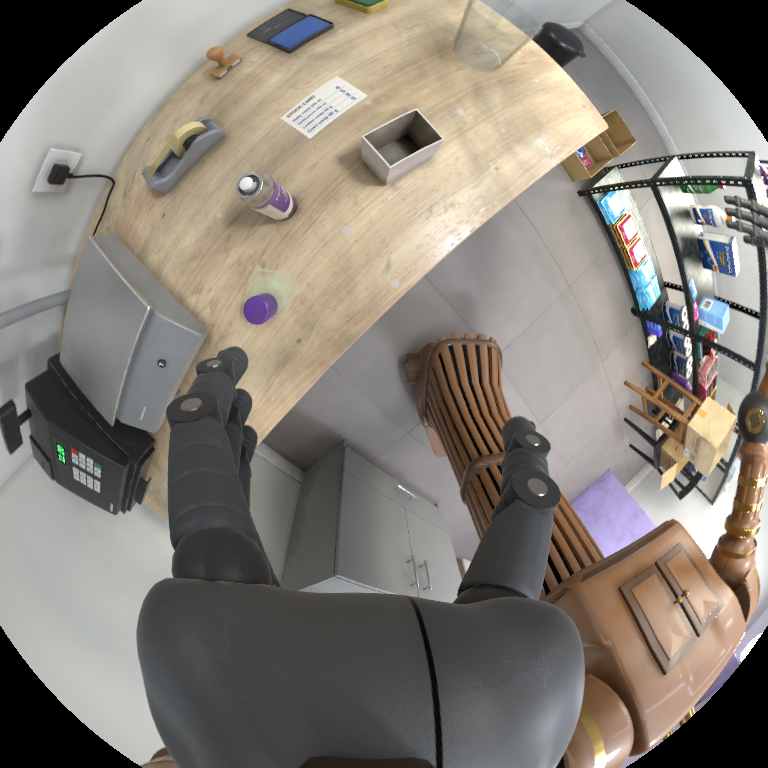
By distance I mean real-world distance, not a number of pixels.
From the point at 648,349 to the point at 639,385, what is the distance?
378 millimetres

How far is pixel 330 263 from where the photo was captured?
395mm

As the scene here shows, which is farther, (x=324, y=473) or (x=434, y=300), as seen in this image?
(x=324, y=473)

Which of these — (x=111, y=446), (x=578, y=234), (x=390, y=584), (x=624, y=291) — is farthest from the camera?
(x=624, y=291)

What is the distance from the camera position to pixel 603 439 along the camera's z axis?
176.4 centimetres

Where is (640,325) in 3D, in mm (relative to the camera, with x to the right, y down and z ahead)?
(1889, -431, 1350)

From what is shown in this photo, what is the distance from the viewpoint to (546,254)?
1.16 meters

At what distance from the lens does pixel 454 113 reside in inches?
11.28

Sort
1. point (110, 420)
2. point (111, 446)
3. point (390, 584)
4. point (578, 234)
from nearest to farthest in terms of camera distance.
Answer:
point (110, 420) → point (111, 446) → point (390, 584) → point (578, 234)

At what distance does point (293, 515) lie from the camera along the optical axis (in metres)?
1.32

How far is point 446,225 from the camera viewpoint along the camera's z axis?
0.38 metres

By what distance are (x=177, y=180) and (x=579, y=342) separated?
1.92 meters

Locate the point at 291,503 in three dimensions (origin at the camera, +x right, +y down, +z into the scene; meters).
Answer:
(-0.521, 0.673, 1.379)

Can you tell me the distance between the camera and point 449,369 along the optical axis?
103.0 centimetres

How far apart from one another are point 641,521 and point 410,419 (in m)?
2.27

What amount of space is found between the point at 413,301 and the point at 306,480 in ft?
3.85

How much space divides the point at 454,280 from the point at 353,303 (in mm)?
948

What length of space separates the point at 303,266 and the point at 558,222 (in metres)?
1.44

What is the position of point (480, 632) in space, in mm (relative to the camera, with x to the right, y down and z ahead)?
(13, 34, 25)

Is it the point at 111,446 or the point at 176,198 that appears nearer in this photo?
the point at 176,198

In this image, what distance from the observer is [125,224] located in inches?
11.92

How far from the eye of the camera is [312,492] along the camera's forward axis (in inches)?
53.31

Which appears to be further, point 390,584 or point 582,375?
point 582,375
